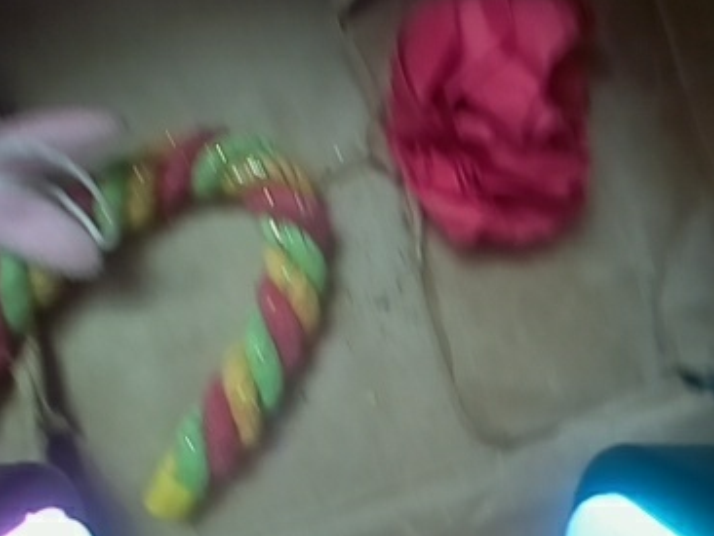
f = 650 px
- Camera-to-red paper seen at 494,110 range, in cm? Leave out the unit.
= 13.8
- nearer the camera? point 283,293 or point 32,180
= point 32,180
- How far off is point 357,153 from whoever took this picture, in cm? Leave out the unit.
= 18.1
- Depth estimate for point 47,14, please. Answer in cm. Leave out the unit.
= 17.8
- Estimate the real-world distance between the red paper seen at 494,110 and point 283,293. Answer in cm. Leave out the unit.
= 6.6
